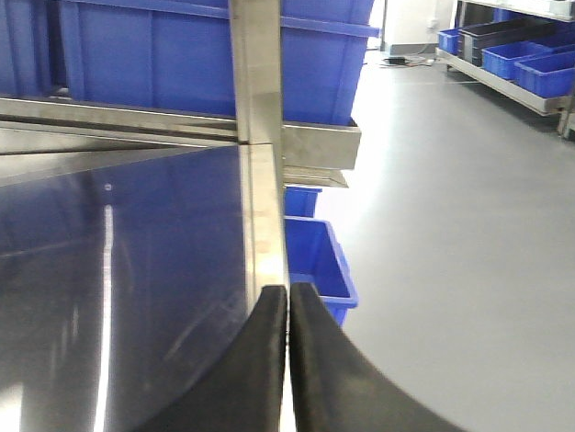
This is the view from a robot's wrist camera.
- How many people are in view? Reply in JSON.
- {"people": 0}
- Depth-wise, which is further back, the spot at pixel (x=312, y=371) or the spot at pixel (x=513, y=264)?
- The spot at pixel (x=513, y=264)
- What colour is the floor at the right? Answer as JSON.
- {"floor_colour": "grey"}
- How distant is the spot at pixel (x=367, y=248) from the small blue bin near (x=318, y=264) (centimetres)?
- 57.4 cm
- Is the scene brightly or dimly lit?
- The scene is brightly lit.
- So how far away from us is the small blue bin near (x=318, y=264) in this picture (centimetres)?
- 129.0 cm
